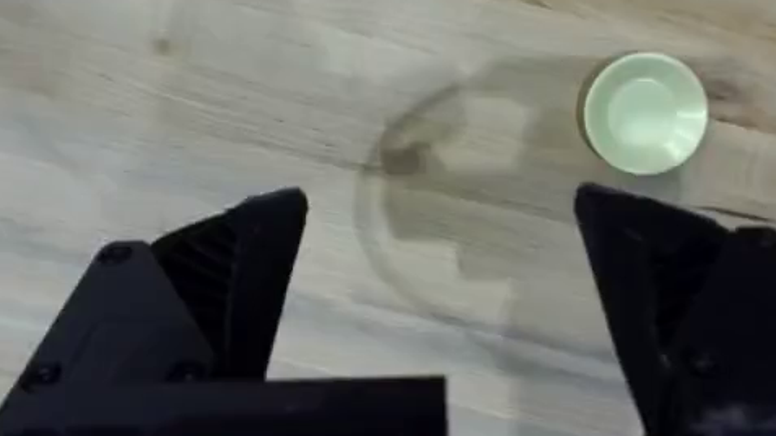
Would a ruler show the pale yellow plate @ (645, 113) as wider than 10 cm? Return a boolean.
false
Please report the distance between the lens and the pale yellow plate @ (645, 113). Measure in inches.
Maybe 15.4 in.
